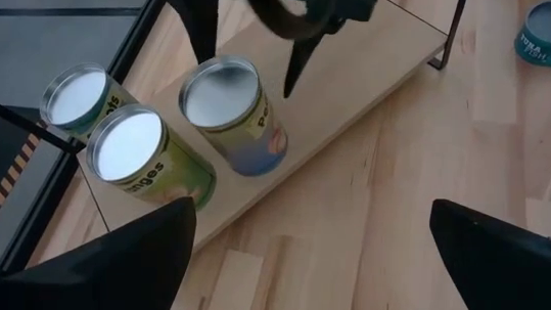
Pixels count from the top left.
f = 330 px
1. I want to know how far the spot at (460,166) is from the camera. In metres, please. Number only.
0.328
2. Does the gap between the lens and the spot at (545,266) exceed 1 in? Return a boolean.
true
